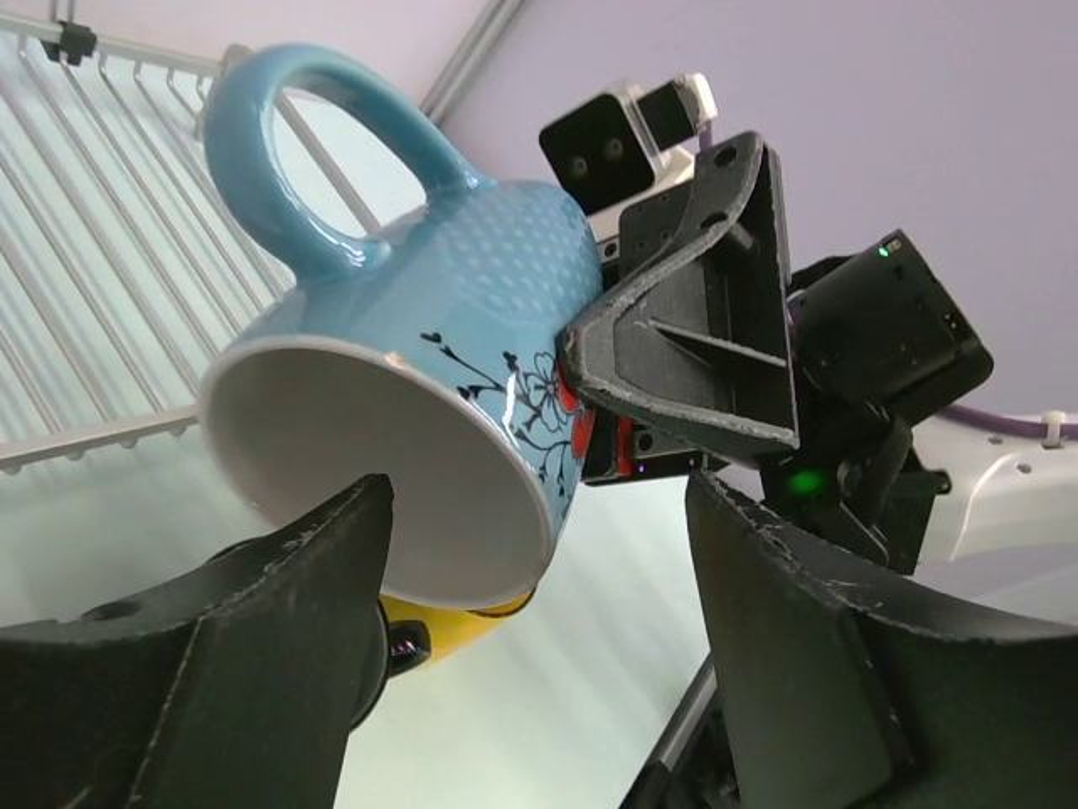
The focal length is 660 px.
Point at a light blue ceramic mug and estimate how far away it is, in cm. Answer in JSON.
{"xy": [455, 321], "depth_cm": 12.2}
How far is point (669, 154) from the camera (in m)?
0.262
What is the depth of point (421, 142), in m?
0.153
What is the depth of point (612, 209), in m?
0.272
